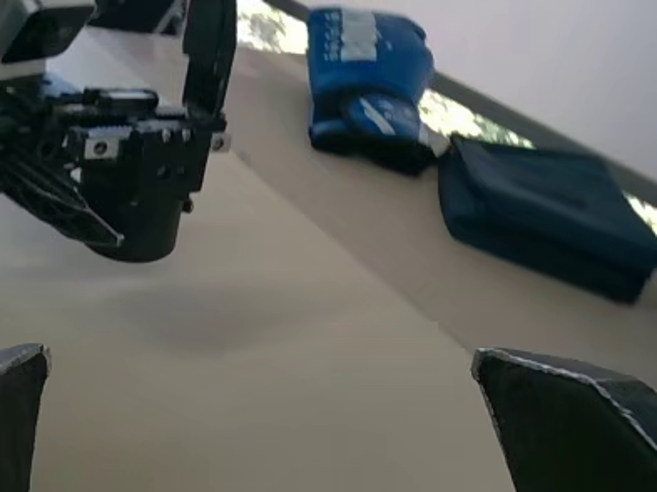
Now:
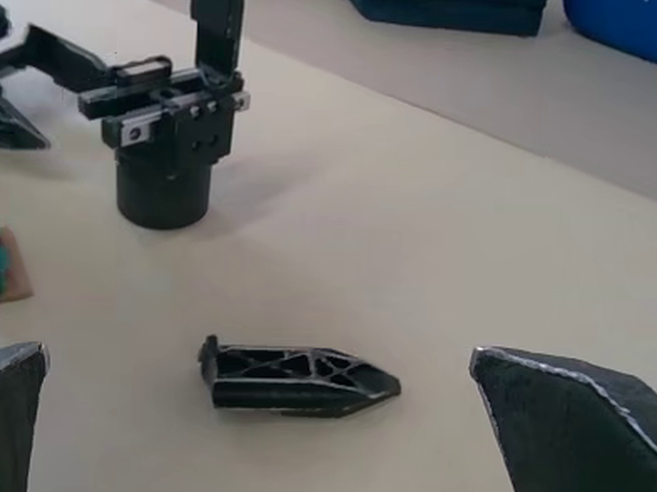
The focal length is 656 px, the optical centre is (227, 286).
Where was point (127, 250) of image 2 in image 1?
[80, 443]
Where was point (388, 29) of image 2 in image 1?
[472, 255]
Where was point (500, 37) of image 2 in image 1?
[591, 296]
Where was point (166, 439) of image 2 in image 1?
out of view
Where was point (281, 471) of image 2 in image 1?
out of view
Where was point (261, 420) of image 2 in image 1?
out of view
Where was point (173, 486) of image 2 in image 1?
out of view
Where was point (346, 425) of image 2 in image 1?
out of view
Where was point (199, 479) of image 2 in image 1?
out of view
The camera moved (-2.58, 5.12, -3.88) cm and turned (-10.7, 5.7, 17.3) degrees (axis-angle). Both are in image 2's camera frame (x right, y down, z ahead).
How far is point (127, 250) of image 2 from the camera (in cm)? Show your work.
In image 1: (80, 443)
Lens distortion: small
With the camera's turn undone = (80, 443) rotated by (10.7, -5.7, -17.3) degrees = (52, 367)
Shift in y = 367 - 250 = 117 px
Pixels from centre = 367 - 286 = 81 px
Depth = (focal length * move down - pixels from centre * move ahead) / shift = (656 * 5.12 - 81 * (-3.88)) / 117 = (3358.72 - (-314.28)) / 117 = 3673 / 117 = 31.4 cm
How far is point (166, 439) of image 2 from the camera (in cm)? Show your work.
In image 1: out of view, so can't triangulate
Depth ≈ 23.0 cm
